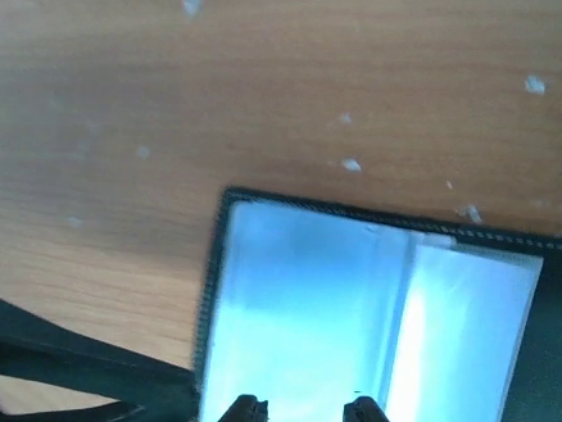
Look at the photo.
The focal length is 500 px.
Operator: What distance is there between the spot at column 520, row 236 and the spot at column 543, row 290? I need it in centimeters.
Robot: ~1.9 cm.
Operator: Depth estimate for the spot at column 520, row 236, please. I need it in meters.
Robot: ~0.161 m.
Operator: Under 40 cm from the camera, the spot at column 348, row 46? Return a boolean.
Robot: True
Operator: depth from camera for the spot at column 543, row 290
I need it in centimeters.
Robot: ~15.4 cm.
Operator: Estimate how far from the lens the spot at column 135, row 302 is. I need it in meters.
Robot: ~0.237 m.
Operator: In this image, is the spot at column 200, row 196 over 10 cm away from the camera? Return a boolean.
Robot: True
